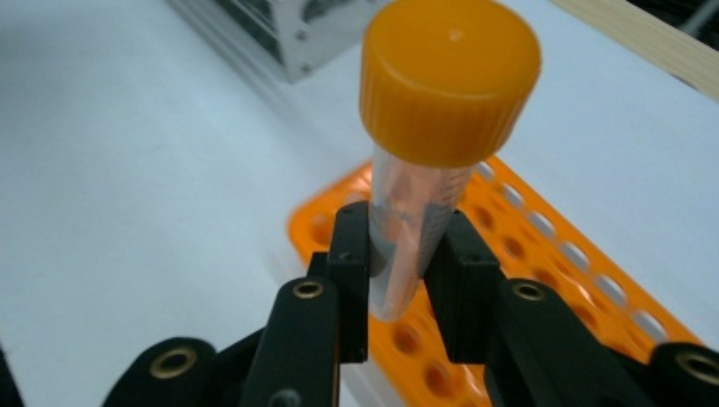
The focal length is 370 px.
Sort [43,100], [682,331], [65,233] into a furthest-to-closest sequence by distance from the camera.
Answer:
[43,100] → [65,233] → [682,331]

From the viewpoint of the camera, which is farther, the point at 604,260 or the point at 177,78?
the point at 177,78

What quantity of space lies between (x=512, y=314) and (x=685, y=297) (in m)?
0.243

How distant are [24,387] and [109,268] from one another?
0.236 ft

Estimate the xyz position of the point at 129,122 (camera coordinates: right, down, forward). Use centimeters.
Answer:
(-17.8, -6.2, 28.5)

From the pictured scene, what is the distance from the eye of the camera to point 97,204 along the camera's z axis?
0.254 m

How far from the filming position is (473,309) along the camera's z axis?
7.4 cm

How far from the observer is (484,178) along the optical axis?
8.23 inches

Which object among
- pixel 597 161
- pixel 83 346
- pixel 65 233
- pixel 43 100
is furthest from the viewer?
pixel 43 100

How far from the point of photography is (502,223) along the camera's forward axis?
196 millimetres

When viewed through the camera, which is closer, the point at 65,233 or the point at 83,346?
the point at 83,346

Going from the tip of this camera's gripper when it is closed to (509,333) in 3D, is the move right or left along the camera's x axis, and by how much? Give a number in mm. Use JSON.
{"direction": "right", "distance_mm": 17}

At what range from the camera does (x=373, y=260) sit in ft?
0.291

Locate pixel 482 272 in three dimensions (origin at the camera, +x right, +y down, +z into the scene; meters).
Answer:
(0.024, 0.014, 0.073)

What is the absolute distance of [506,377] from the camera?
67 mm

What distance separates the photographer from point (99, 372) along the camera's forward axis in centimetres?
20.6

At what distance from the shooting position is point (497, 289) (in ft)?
0.234

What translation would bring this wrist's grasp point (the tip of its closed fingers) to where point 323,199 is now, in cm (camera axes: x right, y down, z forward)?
(-2.9, -0.9, 8.9)

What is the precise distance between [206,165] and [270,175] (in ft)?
0.160

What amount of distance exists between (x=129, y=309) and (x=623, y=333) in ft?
0.880

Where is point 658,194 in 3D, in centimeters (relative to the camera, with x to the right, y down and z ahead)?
(21.2, -0.6, 25.9)

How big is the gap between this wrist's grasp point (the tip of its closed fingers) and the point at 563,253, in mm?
125

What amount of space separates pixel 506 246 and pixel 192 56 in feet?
0.967

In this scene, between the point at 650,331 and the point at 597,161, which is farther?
the point at 597,161

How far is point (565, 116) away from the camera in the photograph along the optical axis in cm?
29.0

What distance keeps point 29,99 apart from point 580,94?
0.447 metres

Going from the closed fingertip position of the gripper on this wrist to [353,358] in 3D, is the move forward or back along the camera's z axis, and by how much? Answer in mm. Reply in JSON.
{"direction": "back", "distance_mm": 36}
